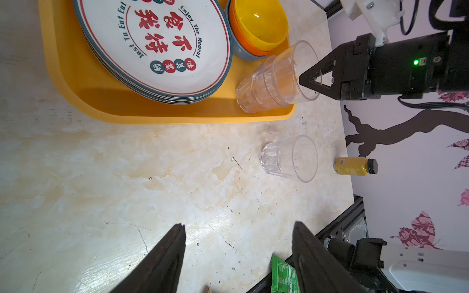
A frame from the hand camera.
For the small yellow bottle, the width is two inches.
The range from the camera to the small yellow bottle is twenty inches.
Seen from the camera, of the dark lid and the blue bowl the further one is the dark lid.
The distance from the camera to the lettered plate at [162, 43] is nine inches.
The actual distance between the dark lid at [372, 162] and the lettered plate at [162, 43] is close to twenty-three inches.
